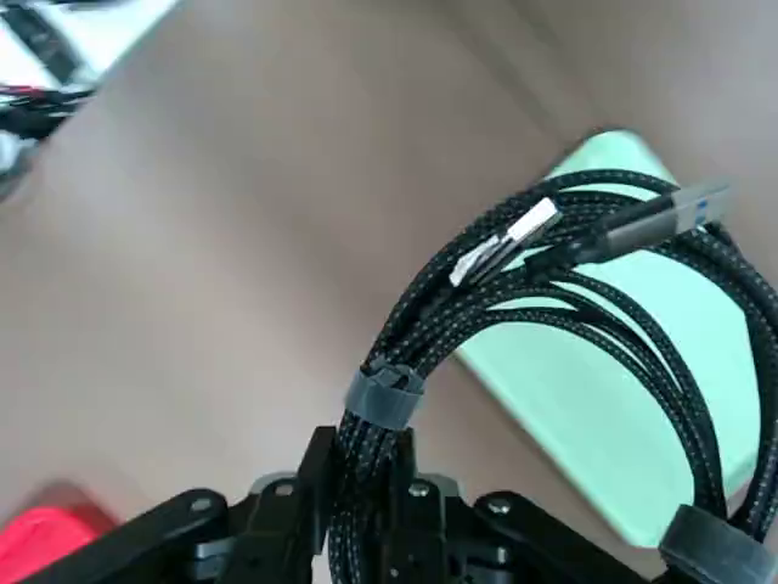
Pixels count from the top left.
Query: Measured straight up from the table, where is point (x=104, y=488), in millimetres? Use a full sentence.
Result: Relative to the table, the height of point (x=104, y=488) is 0 millimeters.
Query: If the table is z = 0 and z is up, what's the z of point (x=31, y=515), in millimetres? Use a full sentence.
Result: Point (x=31, y=515) is 29 millimeters above the table.
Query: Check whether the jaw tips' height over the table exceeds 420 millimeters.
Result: no
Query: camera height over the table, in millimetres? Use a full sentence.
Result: The lens's height over the table is 475 millimeters.
